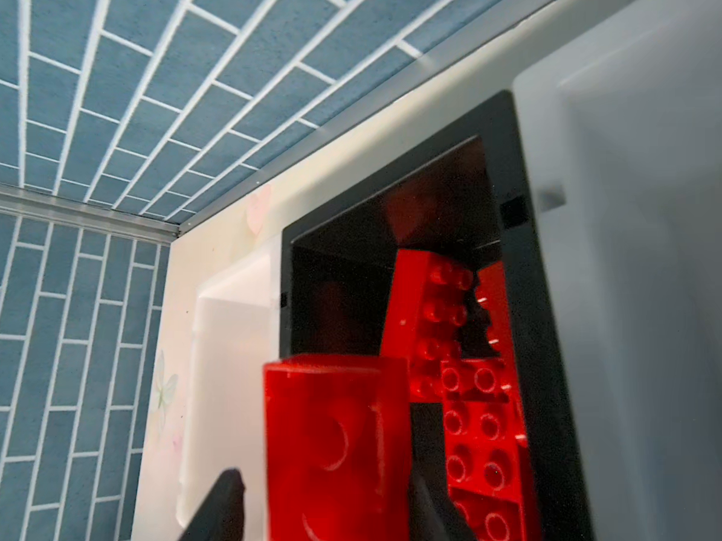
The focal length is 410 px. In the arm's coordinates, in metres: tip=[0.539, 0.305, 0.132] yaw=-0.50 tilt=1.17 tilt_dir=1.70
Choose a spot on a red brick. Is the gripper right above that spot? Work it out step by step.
Red brick: pixel (332, 477)
Spot straight below the gripper: (505, 467)
Offset right in the picture ≈ 0.013 m (measured parallel to the ground, though from here the point appears left of the landing spot)
Offset up in the picture ≈ 0.003 m
Picture right, in the arm's axes = (cos(yaw), sin(yaw)) = (cos(-0.50), sin(-0.50)) = (0.878, -0.479)
Picture up, in the arm's axes = (-sin(yaw), cos(yaw)) = (0.479, 0.878)
Move = offset right × picture right + offset up × picture up = 0.013 × (0.878, -0.479) + 0.003 × (0.479, 0.878) = (0.013, -0.004) m
New position = tip + move = (0.539, 0.305) + (0.013, -0.004) = (0.552, 0.301) m
Distance to move = √(0.013² + (-0.004)²) = 0.014 m
Lined up (within 0.02 m)? 0.014 < 0.02, so yes
